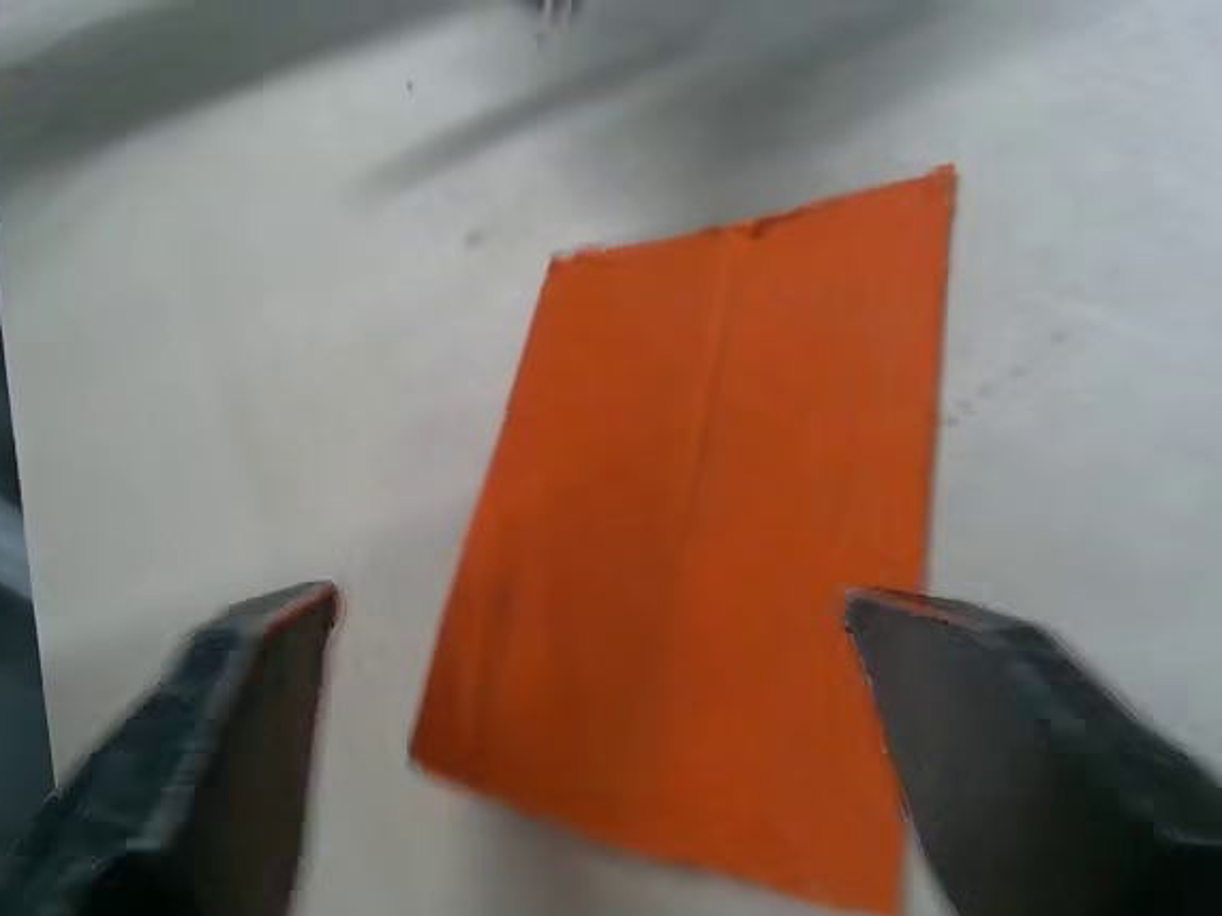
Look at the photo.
Teleop here, how wide is the paper at column 709, row 533 so I can set the jaws?
Answer:
7.2 cm.
please estimate depth for the paper at column 709, row 533
Answer:
13.3 cm.
